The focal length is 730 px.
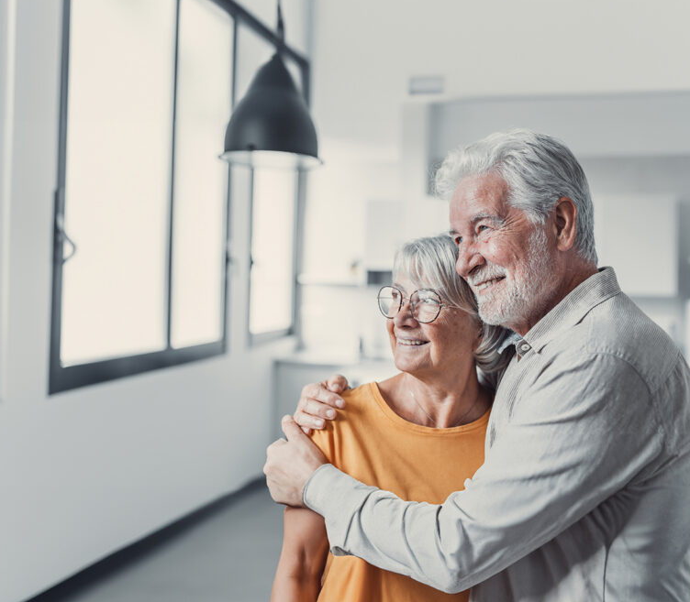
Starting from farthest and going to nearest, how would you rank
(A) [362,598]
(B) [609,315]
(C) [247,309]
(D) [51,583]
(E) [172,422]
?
(C) [247,309] > (E) [172,422] > (D) [51,583] > (A) [362,598] > (B) [609,315]

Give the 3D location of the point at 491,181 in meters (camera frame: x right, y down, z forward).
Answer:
(0.23, -0.19, 1.17)

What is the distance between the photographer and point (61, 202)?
2987 millimetres

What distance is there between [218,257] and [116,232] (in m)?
1.01

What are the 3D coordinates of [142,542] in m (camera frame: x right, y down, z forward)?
(-1.03, 1.24, 3.73)

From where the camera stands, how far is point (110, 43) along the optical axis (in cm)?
354

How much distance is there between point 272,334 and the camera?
5.36m

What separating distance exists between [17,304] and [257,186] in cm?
258

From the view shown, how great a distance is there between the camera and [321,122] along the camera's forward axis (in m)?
5.67

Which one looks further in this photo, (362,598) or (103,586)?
(103,586)

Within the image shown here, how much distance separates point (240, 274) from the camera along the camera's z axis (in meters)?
4.79

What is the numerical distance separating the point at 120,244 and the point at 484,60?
9.62 feet

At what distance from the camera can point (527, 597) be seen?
1105 millimetres

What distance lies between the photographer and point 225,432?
4597 mm

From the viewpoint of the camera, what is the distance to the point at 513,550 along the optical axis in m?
1.00

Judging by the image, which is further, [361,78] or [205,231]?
[361,78]

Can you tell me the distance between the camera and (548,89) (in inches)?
194

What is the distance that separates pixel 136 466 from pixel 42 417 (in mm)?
794

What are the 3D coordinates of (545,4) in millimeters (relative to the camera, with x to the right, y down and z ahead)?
(1379, -2045, 5018)

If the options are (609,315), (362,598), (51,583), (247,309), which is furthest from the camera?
(247,309)

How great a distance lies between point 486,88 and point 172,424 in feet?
10.2

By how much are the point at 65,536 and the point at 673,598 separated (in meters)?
2.74

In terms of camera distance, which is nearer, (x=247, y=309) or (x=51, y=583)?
(x=51, y=583)
